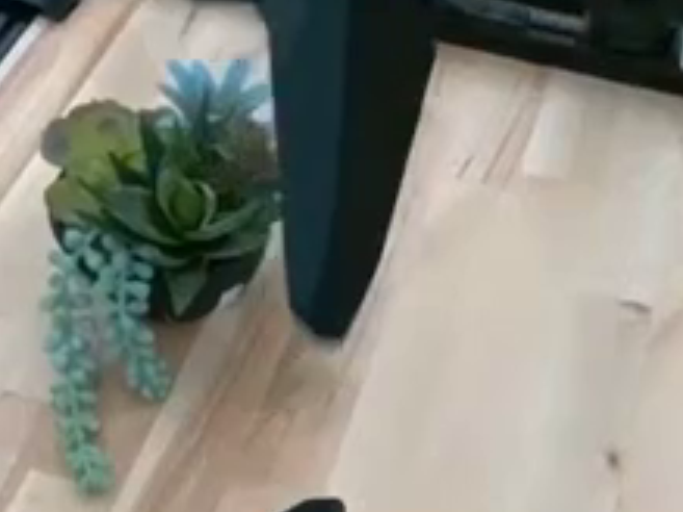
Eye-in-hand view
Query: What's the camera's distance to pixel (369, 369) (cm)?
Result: 51 cm
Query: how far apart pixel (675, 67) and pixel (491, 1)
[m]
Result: 0.12 m
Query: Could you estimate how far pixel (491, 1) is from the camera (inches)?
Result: 26 in
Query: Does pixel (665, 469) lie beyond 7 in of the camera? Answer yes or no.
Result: Yes
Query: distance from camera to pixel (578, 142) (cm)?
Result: 61 cm
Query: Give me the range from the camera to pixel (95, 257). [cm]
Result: 48 cm
